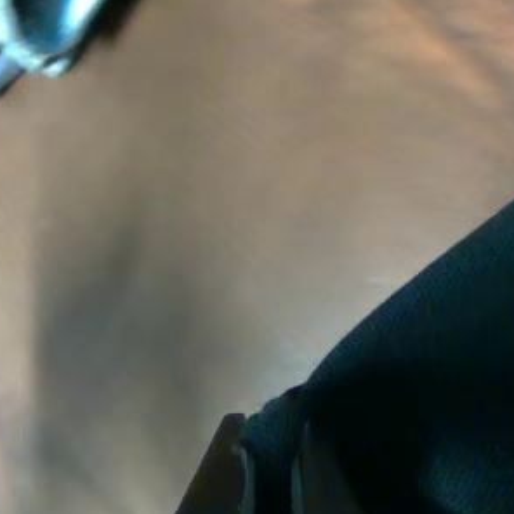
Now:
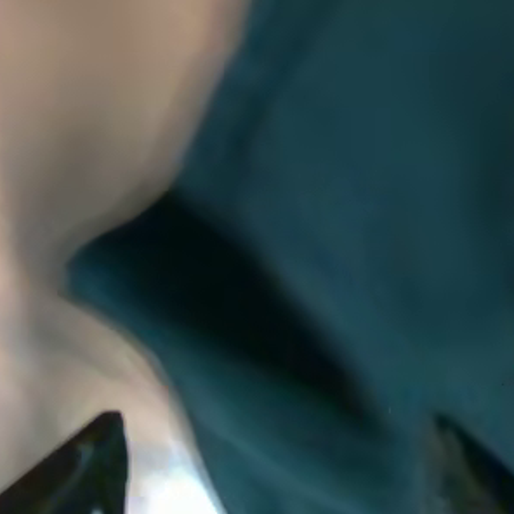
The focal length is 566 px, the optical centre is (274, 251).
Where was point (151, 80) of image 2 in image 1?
[211, 176]
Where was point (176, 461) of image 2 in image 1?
out of view
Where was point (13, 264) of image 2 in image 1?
[32, 363]
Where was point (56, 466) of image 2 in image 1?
on the gripper
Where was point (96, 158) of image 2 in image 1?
[139, 256]
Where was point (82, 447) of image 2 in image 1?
on the gripper
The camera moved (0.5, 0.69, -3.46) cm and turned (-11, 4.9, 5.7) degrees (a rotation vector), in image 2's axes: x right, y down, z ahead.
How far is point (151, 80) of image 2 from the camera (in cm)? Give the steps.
Match in image 1: (211, 176)
Lens distortion: small
Without the rotation = (211, 176) rotated by (11, -4.9, -5.7) degrees = (144, 69)
Disparity in y = 69 − 80 = -11 px
Pixels from centre = 69 − 251 = -182 px
Depth = (focal length × move down − pixels from centre × move ahead) / disparity = (566 × 0.69 − (-182) × (-3.46)) / (-11) = (390.54 − 629.72) / (-11) = -239.18 / (-11) = 21.7 cm
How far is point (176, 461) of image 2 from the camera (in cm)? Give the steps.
Match in image 1: out of view, so can't triangulate
Depth ≈ 23.7 cm
